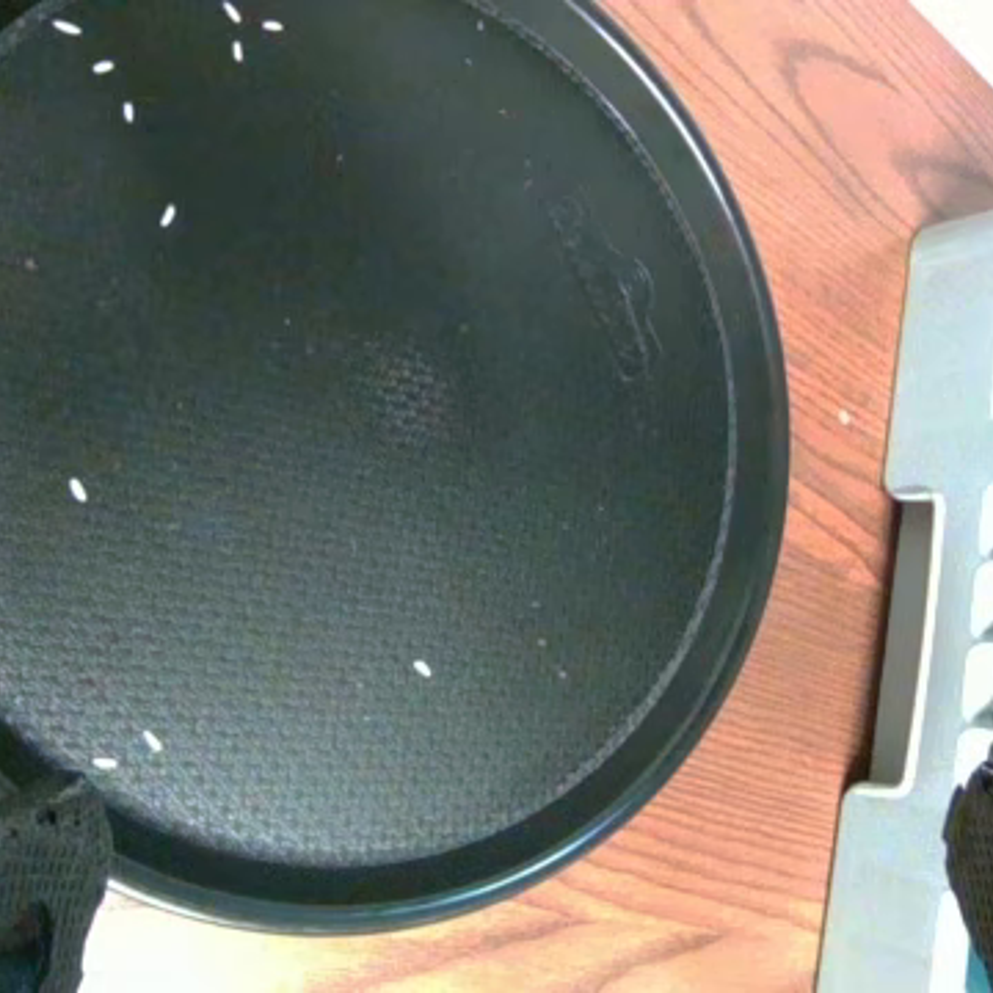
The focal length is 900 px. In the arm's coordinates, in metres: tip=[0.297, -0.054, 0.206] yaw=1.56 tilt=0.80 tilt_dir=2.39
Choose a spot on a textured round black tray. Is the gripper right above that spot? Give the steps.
Textured round black tray: at (282, 404)
Going straight down, the gripper lands at: (127, 667)
Offset right in the image ~ 0.044 m
Offset up in the image ~ 0.085 m
Image right, in the arm's axes = (cos(yaw), sin(yaw)) = (cos(1.56), sin(1.56)) = (0.011, 1.000)
Image up, in the arm's axes = (-sin(yaw), cos(yaw)) = (-1.000, 0.011)
Move = offset right * image right + offset up * image up = 0.044 * (0.011, 1.000) + 0.085 * (-1.000, 0.011) = (-0.085, 0.045) m
Target = tip + move = (0.297, -0.054) + (-0.085, 0.045) = (0.212, -0.009) m
Length of the move = sqrt((-0.085)**2 + 0.045**2) = 0.096 m
Lined up (within 0.02 m)? 0.096 >= 0.02, so no
